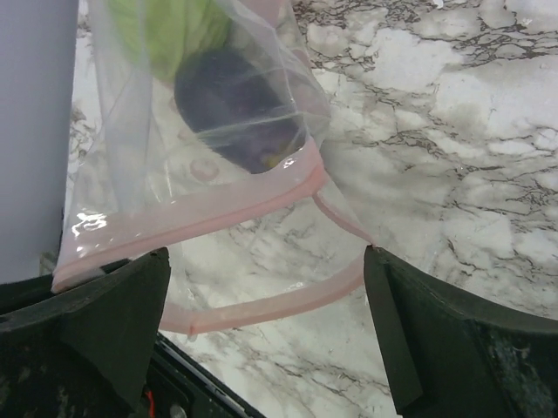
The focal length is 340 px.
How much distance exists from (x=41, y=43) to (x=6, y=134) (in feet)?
0.46

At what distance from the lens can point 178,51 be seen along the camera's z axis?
0.29 metres

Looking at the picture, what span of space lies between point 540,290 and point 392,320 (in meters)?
0.17

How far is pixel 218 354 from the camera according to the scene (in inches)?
15.09

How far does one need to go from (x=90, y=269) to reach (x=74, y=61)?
0.54m

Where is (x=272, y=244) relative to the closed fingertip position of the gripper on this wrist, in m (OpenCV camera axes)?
(-0.003, 0.012, 0.177)

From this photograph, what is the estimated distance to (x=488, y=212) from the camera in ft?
0.74

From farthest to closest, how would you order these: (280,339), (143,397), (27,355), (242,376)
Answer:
(143,397), (242,376), (280,339), (27,355)

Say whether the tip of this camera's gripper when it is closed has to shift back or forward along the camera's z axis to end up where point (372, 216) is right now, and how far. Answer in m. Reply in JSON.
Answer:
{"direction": "forward", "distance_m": 0.121}

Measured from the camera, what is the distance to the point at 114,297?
97 mm

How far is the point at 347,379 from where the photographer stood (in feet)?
0.98

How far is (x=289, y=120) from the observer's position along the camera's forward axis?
0.29m

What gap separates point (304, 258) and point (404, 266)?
7.66 inches

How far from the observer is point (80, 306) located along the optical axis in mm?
84

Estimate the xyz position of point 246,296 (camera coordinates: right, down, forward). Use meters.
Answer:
(-0.036, 0.087, 0.351)

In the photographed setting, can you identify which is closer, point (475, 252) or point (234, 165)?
point (475, 252)

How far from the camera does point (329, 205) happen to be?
0.949ft

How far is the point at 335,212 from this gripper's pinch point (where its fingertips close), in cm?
14.8

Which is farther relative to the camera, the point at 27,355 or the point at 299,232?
the point at 299,232

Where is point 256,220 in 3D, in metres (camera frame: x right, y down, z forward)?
(-0.024, 0.009, 0.333)

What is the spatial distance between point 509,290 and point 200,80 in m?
0.29

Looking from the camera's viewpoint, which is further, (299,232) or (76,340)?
(299,232)

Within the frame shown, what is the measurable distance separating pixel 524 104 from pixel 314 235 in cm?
17.6

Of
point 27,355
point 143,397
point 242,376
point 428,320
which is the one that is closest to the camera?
point 27,355

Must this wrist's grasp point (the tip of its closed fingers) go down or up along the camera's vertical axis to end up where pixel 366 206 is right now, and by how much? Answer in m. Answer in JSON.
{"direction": "up", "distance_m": 0.023}

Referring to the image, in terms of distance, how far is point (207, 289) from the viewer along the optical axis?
1.250 ft

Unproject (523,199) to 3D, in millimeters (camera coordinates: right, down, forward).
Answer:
(155, -7, 216)
